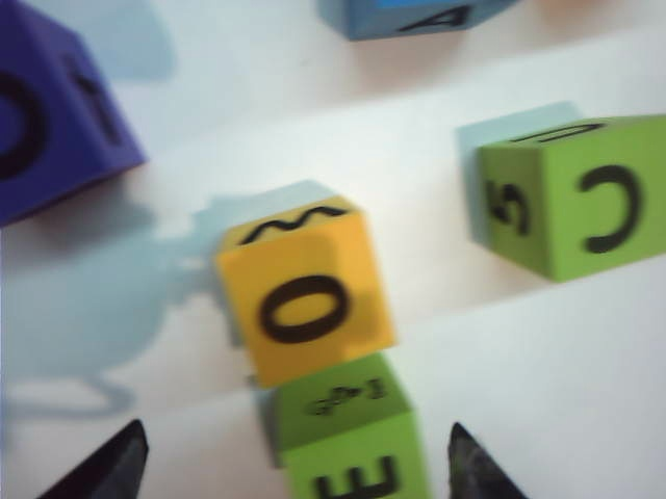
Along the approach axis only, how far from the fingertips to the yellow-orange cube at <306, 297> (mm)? 65mm
